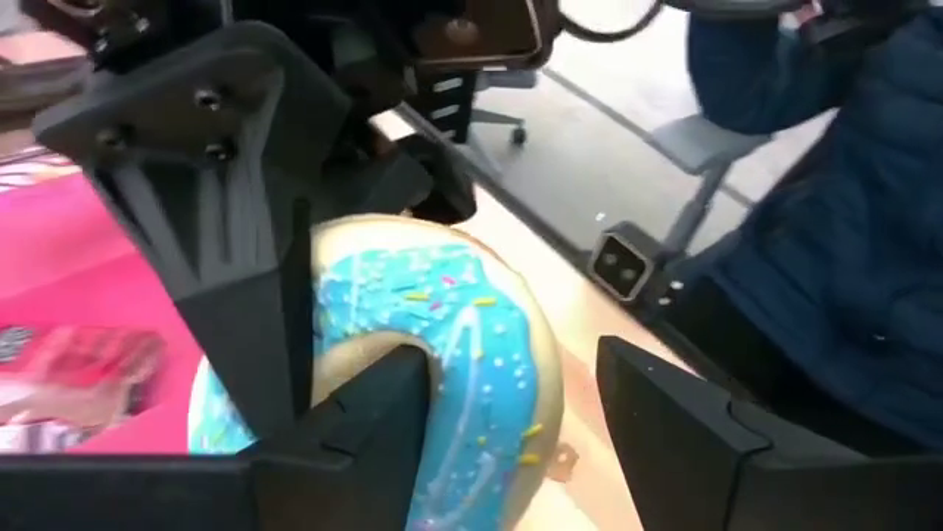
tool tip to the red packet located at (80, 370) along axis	125mm
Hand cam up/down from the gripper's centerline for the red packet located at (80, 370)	down
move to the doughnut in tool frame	22mm to the left, 19mm up and 8mm back
